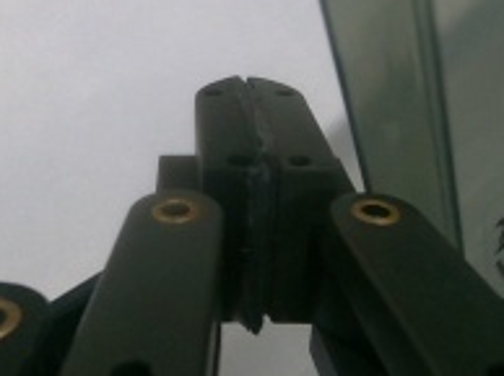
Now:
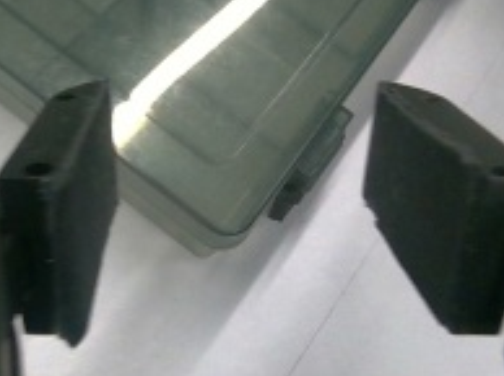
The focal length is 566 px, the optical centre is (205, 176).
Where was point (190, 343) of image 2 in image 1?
out of view
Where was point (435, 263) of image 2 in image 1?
on the gripper
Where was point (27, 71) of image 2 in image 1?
out of view
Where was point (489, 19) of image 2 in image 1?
out of view
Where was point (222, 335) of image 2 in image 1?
out of view
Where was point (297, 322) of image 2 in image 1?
out of view
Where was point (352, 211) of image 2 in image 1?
out of view
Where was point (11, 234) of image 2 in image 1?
on the gripper
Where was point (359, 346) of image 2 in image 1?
out of view
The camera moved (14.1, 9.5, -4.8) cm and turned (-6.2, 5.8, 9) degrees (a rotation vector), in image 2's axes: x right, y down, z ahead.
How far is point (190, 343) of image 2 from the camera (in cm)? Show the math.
In image 1: out of view, so can't triangulate
Depth by eye ~ 16.7 cm
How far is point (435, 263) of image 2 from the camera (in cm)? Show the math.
In image 1: it moves with the camera, so can't triangulate
Depth by eye ~ 9.1 cm
